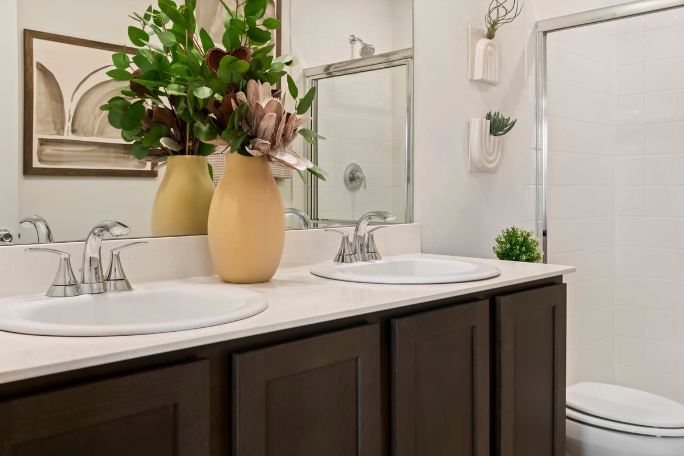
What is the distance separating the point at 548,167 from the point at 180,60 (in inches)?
64.3

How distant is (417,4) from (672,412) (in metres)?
1.51

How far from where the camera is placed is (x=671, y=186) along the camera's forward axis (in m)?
2.58

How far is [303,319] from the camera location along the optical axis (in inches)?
35.5

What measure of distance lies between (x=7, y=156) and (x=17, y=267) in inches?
7.9

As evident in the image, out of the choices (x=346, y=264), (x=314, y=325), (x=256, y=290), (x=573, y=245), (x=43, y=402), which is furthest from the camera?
(x=573, y=245)

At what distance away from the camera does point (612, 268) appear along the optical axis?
2729mm

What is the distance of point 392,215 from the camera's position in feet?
4.94

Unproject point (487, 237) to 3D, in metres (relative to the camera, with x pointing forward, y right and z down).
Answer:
(2.09, 0.51, 0.03)

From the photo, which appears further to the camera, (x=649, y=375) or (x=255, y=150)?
(x=649, y=375)

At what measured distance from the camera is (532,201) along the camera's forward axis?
2293 mm

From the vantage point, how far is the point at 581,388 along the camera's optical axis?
213 cm

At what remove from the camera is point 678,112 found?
2.55 metres

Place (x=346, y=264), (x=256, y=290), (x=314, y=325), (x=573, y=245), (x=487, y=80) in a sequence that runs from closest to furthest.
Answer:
(x=314, y=325) → (x=256, y=290) → (x=346, y=264) → (x=487, y=80) → (x=573, y=245)

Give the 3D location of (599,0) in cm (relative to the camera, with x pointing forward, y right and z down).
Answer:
(258, 112, -99)

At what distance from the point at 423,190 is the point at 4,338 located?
1.34 metres

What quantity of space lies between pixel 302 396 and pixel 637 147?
232 centimetres

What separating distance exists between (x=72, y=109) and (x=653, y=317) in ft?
8.17

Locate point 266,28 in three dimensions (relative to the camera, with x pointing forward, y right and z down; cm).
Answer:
(145, -18, -49)

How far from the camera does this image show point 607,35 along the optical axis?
2.68 meters

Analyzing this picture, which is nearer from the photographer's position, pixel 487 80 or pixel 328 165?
pixel 328 165

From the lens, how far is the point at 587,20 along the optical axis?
84.3 inches
